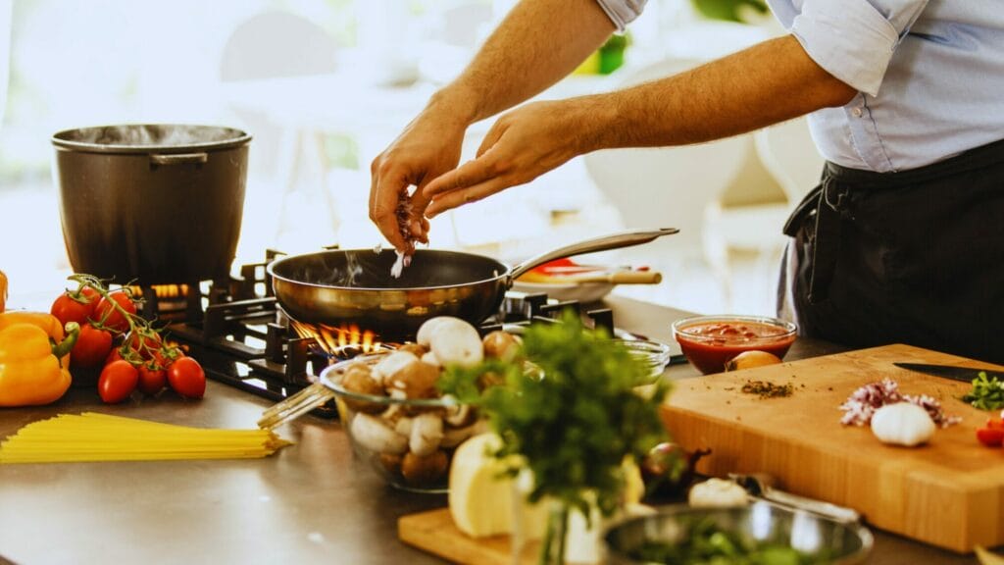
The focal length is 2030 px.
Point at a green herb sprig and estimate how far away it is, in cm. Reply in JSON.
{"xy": [568, 412], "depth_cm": 146.0}
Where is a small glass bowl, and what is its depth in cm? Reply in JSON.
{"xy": [396, 436], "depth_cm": 181.8}
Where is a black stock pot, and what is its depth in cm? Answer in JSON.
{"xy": [151, 201], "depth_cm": 253.4}
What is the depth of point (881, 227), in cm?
249.9
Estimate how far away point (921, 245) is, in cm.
246.2
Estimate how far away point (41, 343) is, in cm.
219.8
